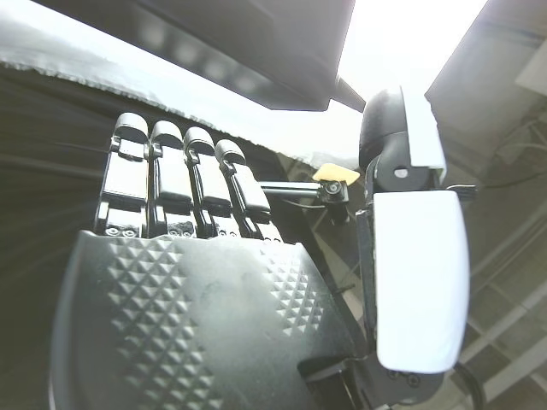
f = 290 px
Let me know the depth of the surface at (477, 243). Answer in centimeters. It's roughly 221.4cm from the lens.
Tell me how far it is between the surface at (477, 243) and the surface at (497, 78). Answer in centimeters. Roughly 118.6cm in a straight line.
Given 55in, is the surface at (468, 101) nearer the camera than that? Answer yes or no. No.
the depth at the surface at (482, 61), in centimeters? Maybe 186.1cm.
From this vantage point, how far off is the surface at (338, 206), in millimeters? Estimated at 436mm.
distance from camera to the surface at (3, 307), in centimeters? Roughly 39.5cm.
